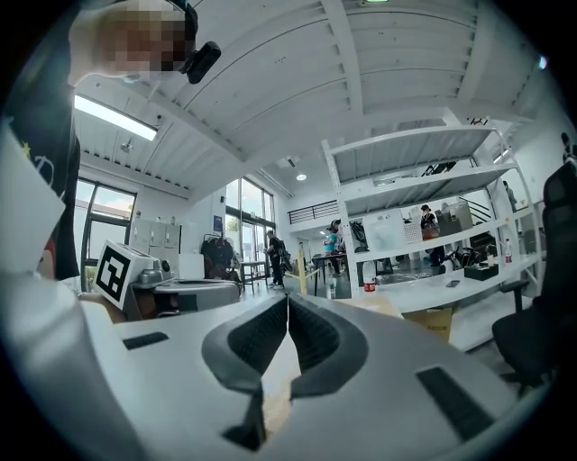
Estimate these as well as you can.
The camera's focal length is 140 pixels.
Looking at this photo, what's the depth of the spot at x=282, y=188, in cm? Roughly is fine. Roughly 647 cm
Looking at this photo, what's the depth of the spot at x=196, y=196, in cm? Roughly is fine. Roughly 287 cm
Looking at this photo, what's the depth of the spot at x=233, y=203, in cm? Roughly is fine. Roughly 445 cm
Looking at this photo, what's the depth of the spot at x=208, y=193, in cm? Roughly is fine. Roughly 273 cm
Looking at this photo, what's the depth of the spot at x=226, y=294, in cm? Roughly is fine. Roughly 15 cm
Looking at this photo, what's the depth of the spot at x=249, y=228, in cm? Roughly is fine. Roughly 498 cm
